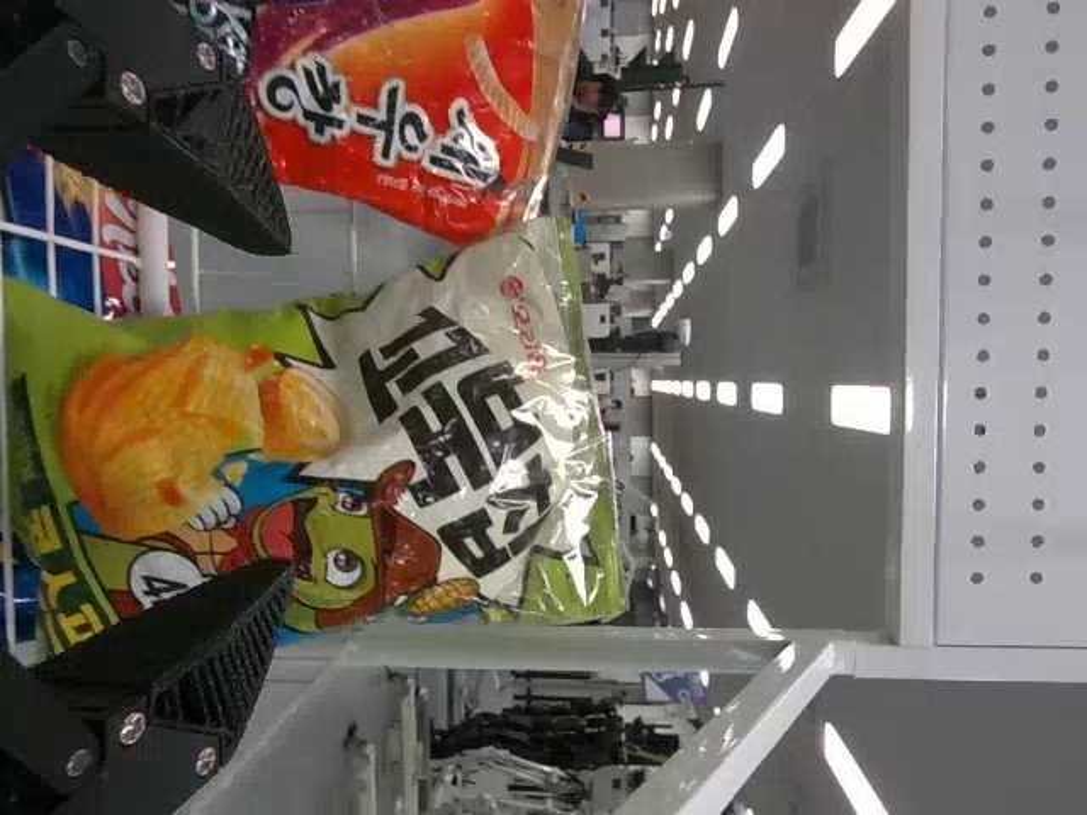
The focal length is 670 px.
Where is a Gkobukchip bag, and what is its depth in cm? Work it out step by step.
Pixel: (391, 442)
Edge pixels: (12, 486), (599, 416)
Apparent span = sqrt((599 - 12)^2 + (486 - 416)^2) = 591 px
Physical span: about 21.0 cm
Depth = focal length * physical span / apparent span = 670 * 21.0 / 591 = 23.8 cm
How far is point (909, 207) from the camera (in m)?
0.280
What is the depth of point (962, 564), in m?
0.285
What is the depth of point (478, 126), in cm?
26.6
